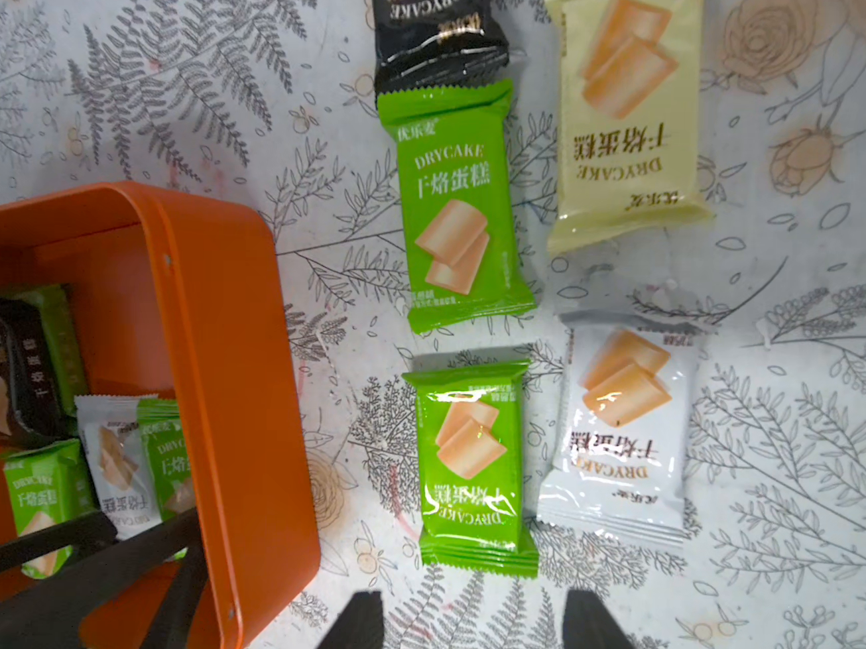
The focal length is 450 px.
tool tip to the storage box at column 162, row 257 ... 0.149 metres
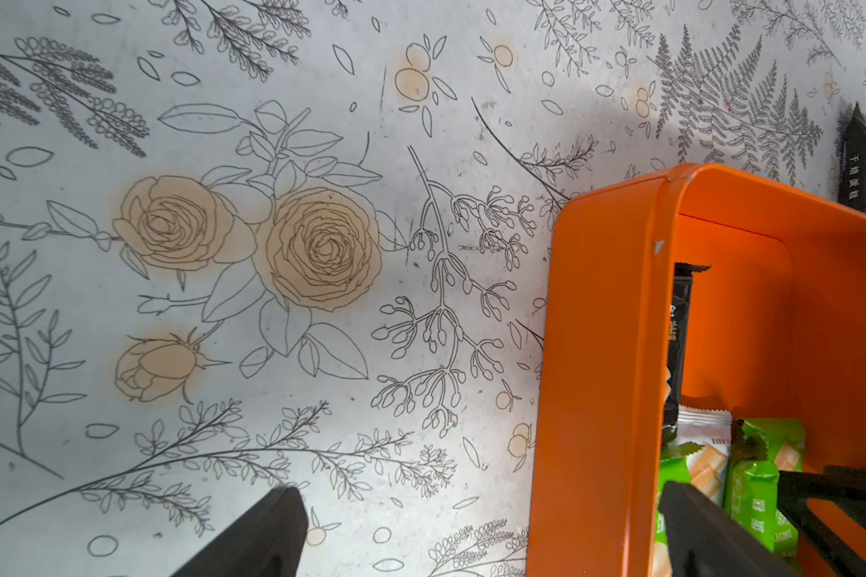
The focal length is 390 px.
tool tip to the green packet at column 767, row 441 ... 0.186 metres
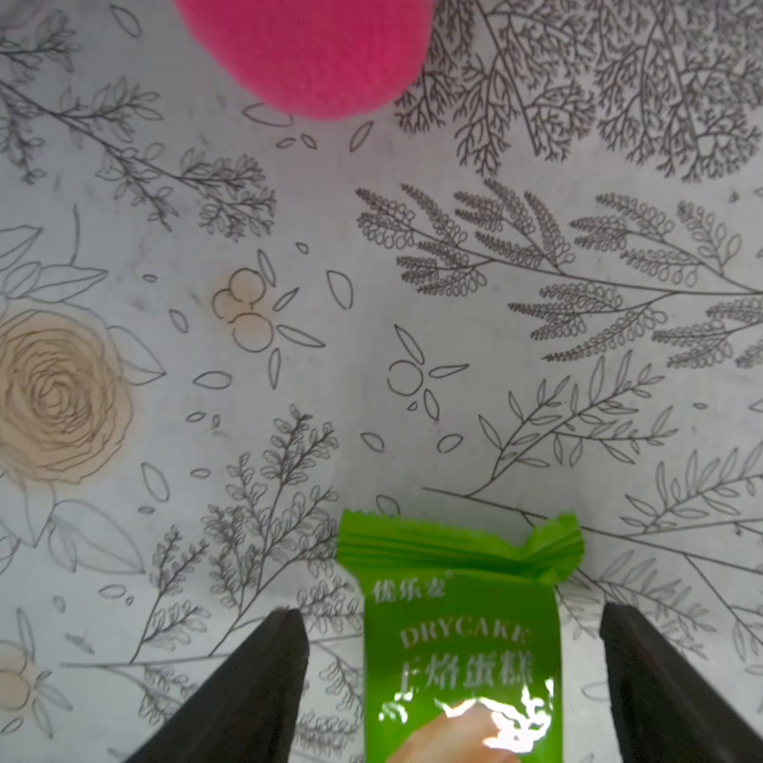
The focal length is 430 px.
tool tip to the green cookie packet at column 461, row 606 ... 0.007 metres
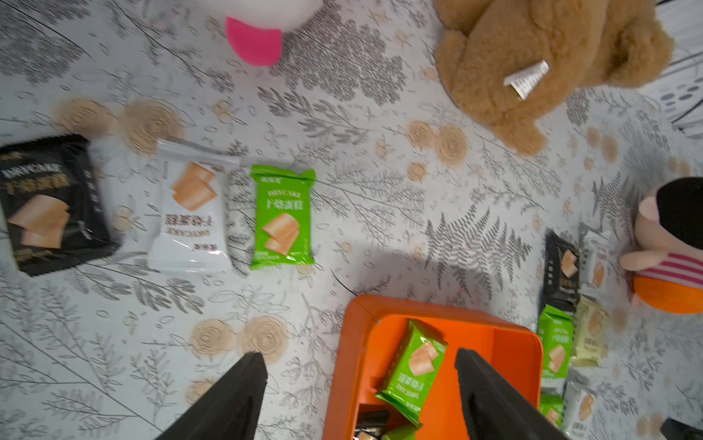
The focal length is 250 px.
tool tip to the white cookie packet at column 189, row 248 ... 0.158 metres
